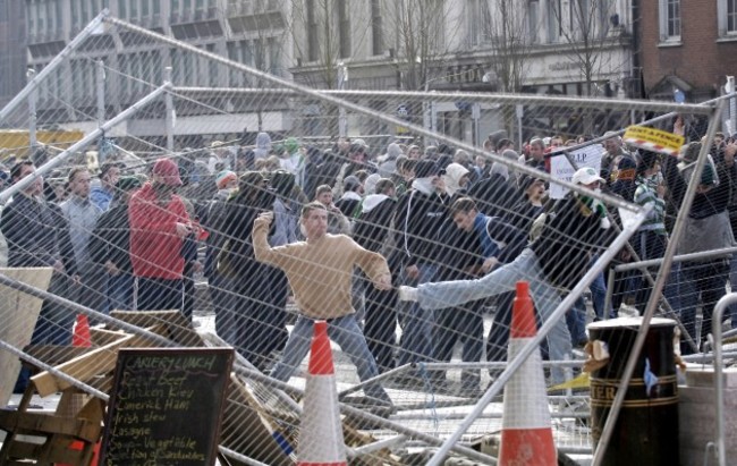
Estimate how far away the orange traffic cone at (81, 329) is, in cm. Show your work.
Endpoints: (81, 313), (81, 348)
Actual size ≈ 22.4 cm
Apparent size = 348 - 313 = 35 px
Focal length ≈ 2660 px
Depth = focal length × actual size / apparent size = 2660 × 22.4 / 35 = 1702.4 cm
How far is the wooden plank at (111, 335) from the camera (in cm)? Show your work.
Endpoints: (90, 332), (128, 336)
Actual size ≈ 21.2 cm
Apparent size = √((128 - 90)² + (336 - 332)²) = 38 px
Depth = focal length × actual size / apparent size = 2660 × 21.2 / 38 = 1484.0 cm
